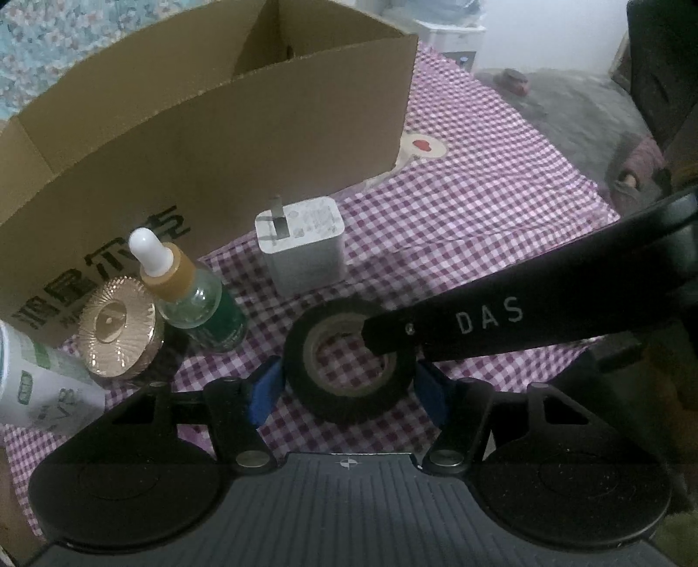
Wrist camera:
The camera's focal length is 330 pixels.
Compared to 0.02m, is the white charger wider? (yes/no) yes
If I drew a straight line from the cardboard box at x=217, y=152 to the gold lid at x=117, y=331, how long would it be? Answer in m. Reply in plain English. About 0.100m, straight-line.
Tell which is farther away: the dropper bottle or the tape roll. Reply in plain English. That would be the tape roll.
